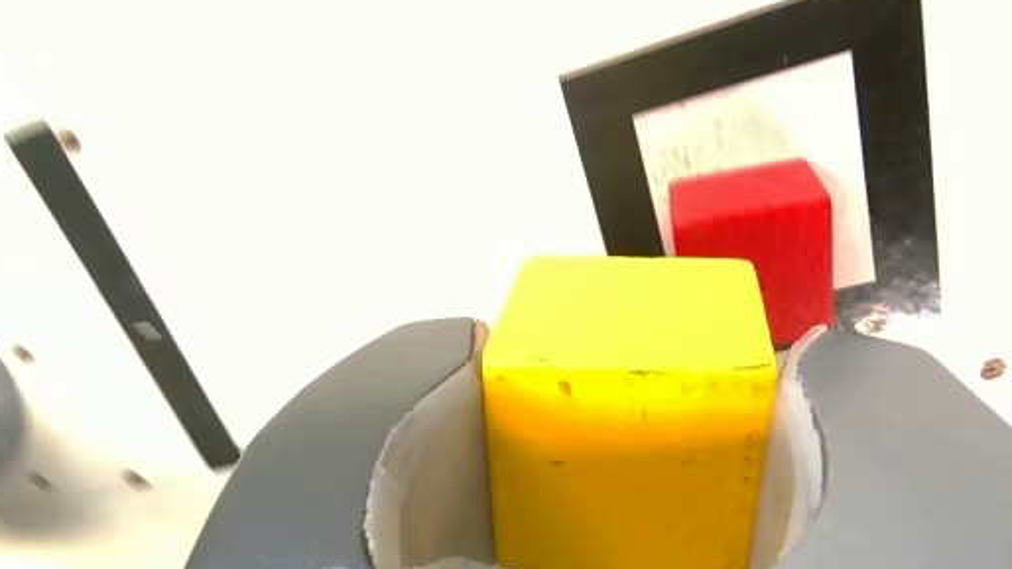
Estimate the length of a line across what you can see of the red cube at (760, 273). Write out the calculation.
True size ≈ 5.1 cm
Endpoints: (743, 169), (771, 338)
Size in the image = √((771 − 743)² + (338 − 169)²) = 171 px
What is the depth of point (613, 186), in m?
0.241
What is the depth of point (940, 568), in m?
0.065
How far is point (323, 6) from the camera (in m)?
0.228
